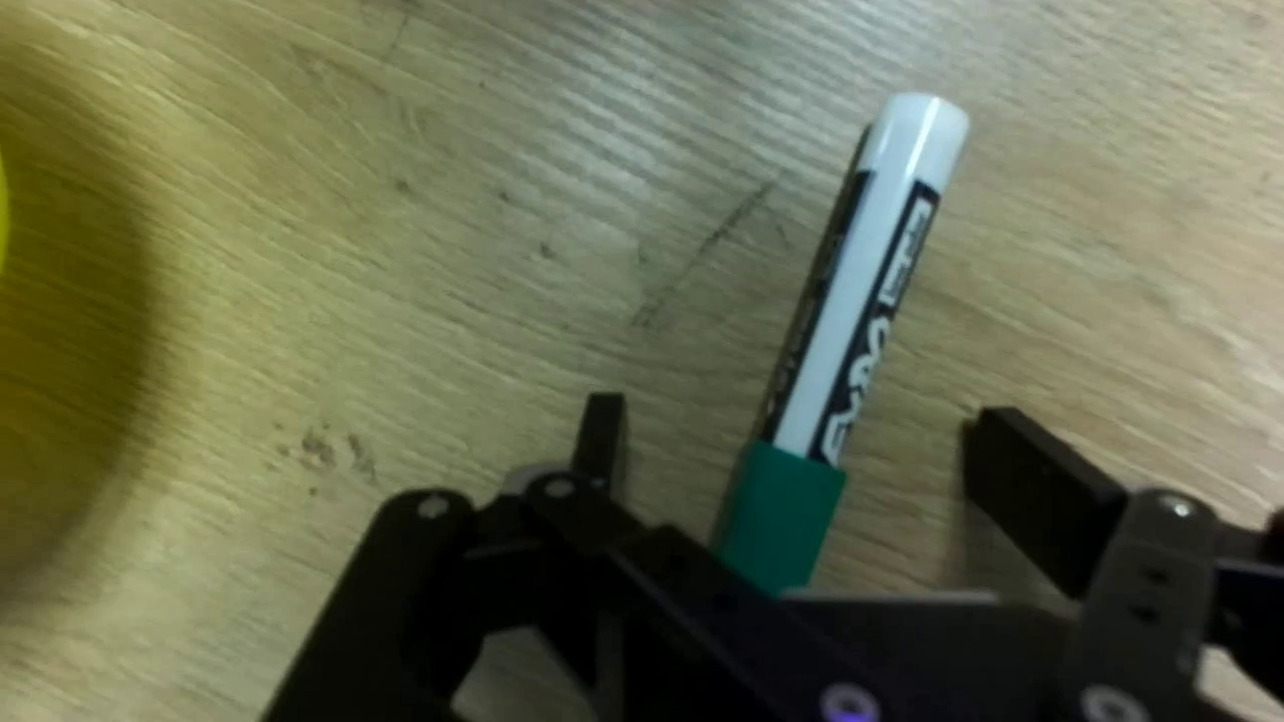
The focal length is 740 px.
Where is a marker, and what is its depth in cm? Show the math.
Position in the image: (786, 484)
Edge pixels: (793, 323), (882, 355)
Size in the image = √((882 - 793)² + (355 - 323)²) = 95 px
Real size ≈ 1.8 cm
Depth = focal length · real size / size in the image = 740 · 1.8 / 95 = 14.0 cm
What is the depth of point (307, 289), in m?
0.161
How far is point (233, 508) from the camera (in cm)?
16.2
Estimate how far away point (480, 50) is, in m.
0.161
